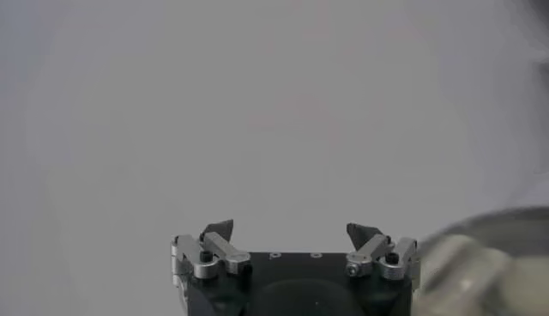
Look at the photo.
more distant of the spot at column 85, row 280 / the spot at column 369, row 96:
The spot at column 369, row 96
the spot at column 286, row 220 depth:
571 mm
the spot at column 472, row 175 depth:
642 mm
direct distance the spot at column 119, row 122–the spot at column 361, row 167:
498 mm
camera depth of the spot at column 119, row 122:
552 mm
